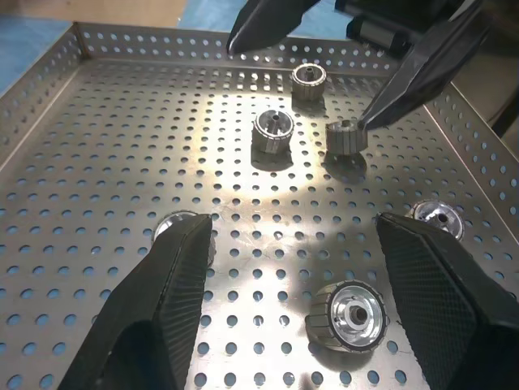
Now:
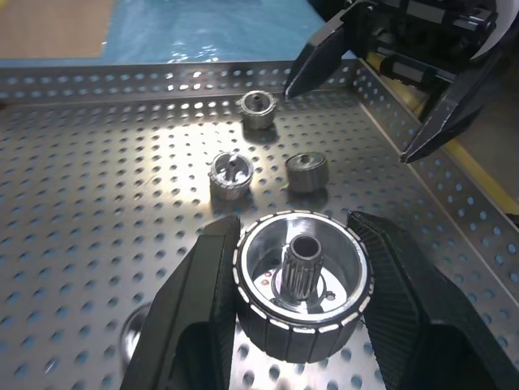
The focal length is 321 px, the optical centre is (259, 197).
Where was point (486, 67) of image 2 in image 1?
moved
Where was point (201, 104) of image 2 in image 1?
[257, 75]
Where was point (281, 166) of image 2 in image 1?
[323, 132]
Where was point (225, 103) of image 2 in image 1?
[279, 77]
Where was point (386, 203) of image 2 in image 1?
[424, 178]
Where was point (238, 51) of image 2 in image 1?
[299, 33]
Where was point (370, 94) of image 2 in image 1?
hidden
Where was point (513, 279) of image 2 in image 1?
out of view
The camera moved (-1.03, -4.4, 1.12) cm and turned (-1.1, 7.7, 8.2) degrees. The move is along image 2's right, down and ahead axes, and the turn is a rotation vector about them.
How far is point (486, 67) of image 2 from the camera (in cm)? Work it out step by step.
Same point in image 1: it moved, so can't triangulate
Depth by eye: about 15.0 cm
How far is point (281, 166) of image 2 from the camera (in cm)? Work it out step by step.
Same point in image 1: (323, 132)
Lens distortion: small
Corrected for the turn = (323, 132) rotated by (1.1, -7.7, -8.2) degrees = (269, 121)
Parallax in y = 121 - 166 = -45 px
Pixels from centre = 121 - 197 = -76 px
Depth = (focal length * move down - pixels from centre * move ahead) / parallax = (321 * (-4.4) - (-76) * 1.12) / (-45) = (-1412.4 - (-85.12)) / (-45) = -1327.28 / (-45) = 29.5 cm
